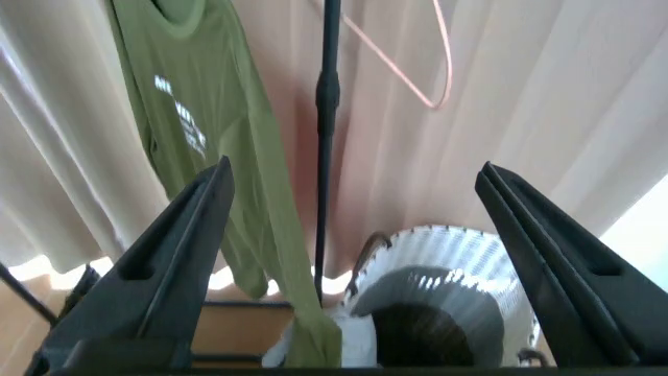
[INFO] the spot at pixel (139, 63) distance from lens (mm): 499
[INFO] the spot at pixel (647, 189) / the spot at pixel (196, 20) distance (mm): 1004
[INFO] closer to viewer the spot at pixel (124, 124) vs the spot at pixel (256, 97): spot at pixel (256, 97)
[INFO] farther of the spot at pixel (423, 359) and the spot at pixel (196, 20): spot at pixel (423, 359)
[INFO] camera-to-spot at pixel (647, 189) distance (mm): 797
